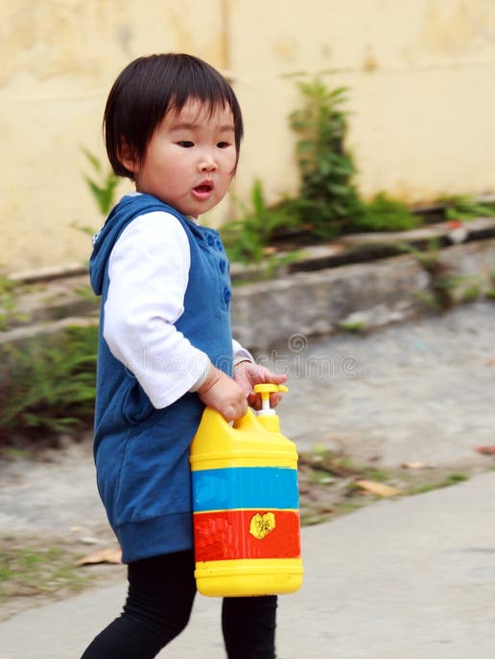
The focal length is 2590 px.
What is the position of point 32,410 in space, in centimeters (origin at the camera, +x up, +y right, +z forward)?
(-28, -75, 896)

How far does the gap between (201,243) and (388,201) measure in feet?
25.0

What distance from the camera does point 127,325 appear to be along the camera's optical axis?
15.5 feet

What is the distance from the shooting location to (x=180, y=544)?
16.0 feet

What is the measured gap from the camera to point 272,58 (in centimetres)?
1177

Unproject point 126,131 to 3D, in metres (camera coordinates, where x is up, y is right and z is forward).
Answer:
(0.39, -0.24, 5.04)

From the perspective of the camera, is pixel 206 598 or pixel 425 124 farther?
pixel 425 124

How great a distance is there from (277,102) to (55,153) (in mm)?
1724

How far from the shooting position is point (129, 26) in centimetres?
1075

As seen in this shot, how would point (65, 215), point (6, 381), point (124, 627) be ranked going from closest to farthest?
point (124, 627)
point (6, 381)
point (65, 215)

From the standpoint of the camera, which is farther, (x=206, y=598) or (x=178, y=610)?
(x=206, y=598)

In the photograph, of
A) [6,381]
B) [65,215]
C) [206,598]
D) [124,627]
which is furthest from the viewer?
[65,215]

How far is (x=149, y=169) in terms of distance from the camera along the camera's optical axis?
5019mm

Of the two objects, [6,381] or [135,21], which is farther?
[135,21]

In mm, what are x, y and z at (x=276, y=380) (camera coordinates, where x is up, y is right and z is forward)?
(-106, 61, 5355)

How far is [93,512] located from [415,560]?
1.33 metres

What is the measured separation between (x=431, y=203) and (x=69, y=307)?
12.4 ft

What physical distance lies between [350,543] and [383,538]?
110 mm

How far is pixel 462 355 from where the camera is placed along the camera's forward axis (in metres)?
11.5

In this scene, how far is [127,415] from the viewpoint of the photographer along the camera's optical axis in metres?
4.95

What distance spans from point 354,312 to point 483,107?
2601 mm

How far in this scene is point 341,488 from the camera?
866 cm

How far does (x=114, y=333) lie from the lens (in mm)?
4762
